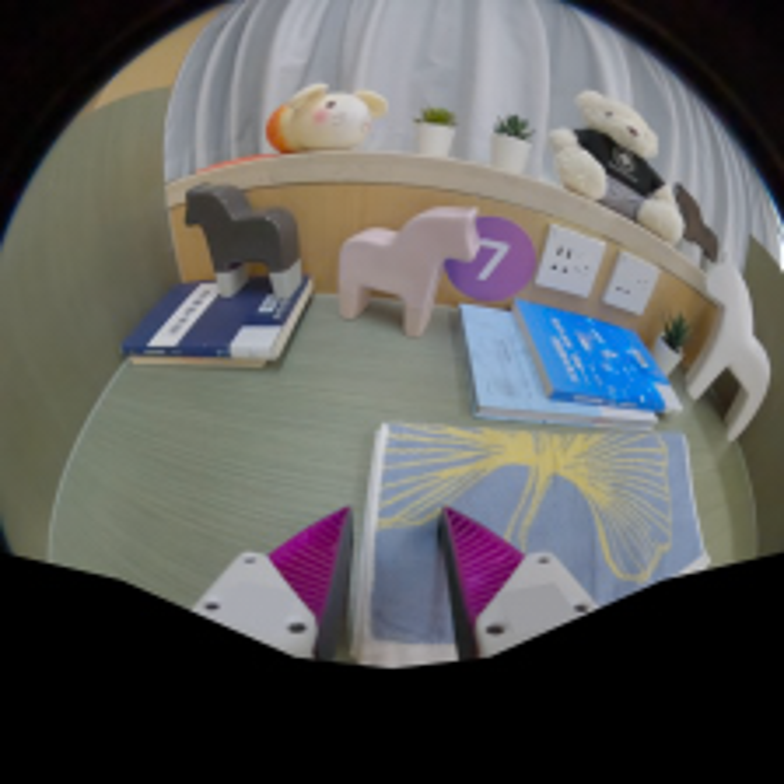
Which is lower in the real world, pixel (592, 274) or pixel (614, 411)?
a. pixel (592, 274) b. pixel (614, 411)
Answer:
b
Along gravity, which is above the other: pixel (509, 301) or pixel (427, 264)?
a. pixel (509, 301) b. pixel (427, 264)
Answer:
b
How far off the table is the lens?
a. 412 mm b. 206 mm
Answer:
b
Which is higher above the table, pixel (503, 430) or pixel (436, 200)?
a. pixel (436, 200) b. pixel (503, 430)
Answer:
a
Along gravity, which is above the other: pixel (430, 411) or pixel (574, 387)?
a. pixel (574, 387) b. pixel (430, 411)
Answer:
a
